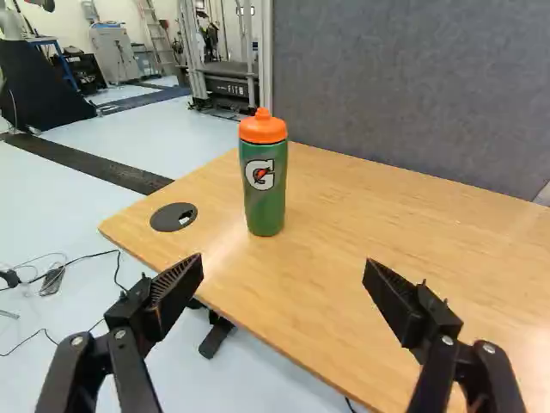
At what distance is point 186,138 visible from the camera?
2.612m

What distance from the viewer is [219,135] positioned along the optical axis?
8.801 ft

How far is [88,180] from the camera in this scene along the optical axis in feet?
6.113

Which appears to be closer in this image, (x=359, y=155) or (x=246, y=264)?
(x=246, y=264)

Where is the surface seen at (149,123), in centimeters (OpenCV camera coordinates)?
(-198.5, -136.7, 303.6)

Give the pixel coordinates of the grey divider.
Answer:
(412, 85)

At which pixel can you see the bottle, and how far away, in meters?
(264, 185), 0.318 meters

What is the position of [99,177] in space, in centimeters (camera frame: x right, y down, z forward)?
(-171.6, -35.0, 189.8)

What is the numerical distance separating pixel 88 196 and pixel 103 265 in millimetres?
880

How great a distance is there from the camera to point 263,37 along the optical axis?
614mm

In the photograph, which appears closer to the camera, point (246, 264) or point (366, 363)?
point (366, 363)

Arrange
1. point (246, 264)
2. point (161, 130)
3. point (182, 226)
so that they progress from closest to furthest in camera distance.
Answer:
point (246, 264) < point (182, 226) < point (161, 130)

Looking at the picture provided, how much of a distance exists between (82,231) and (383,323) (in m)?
1.883

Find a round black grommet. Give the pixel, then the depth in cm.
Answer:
[174, 217], 43.3 cm

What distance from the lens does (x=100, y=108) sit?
11.781 ft

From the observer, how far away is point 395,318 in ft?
0.429

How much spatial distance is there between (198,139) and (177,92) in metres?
2.921

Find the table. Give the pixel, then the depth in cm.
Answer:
(370,206), 48.0 cm

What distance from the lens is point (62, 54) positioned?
3.364 metres

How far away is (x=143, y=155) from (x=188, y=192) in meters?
2.244

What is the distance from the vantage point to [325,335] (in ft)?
0.896
